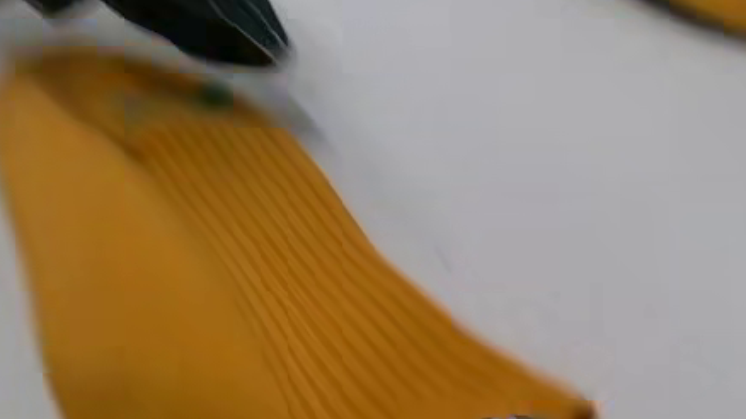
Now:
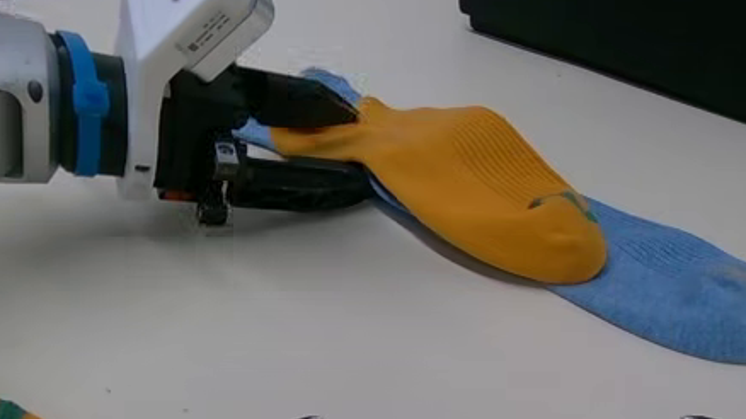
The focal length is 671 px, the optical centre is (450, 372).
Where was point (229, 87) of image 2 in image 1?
out of view
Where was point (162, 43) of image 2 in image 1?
out of view
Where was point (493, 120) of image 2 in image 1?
out of view
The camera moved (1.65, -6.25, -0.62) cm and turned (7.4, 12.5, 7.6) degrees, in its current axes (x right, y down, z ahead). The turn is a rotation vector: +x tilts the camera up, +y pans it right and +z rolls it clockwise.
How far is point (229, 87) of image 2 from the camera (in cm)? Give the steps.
Same point in image 1: out of view, so can't triangulate
Depth ≈ 27.1 cm
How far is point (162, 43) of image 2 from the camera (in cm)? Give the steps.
Same point in image 1: out of view, so can't triangulate
Depth ≈ 23.3 cm
